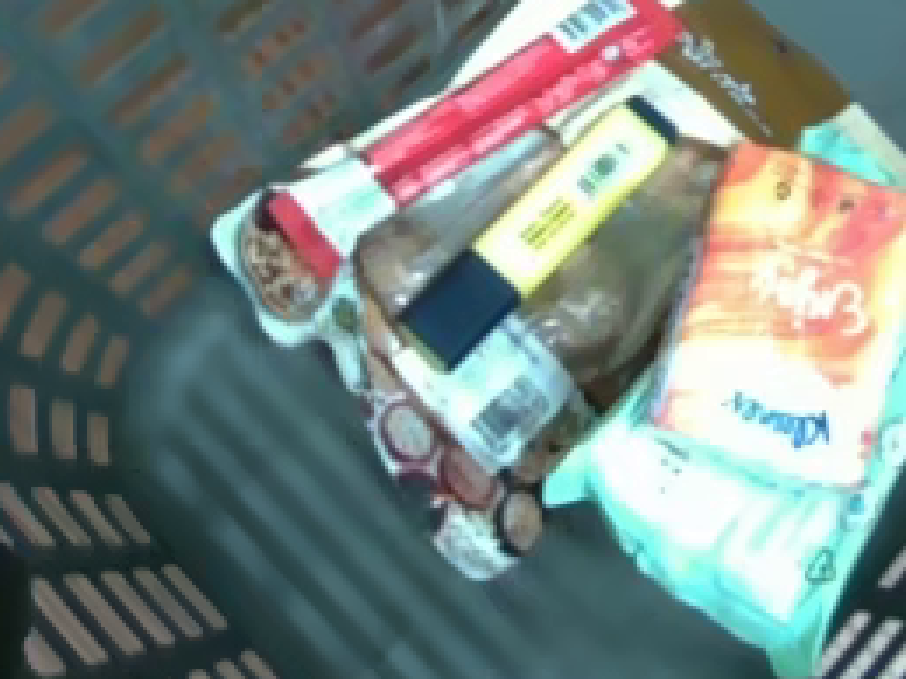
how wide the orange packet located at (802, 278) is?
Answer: To grasp the orange packet located at (802, 278), the gripper must open about 5 centimetres.
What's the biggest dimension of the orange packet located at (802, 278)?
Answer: The true length of the orange packet located at (802, 278), not its pixel size, is 8 centimetres.
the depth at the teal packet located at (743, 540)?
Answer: The image puts the teal packet located at (743, 540) at a depth of 28 centimetres.
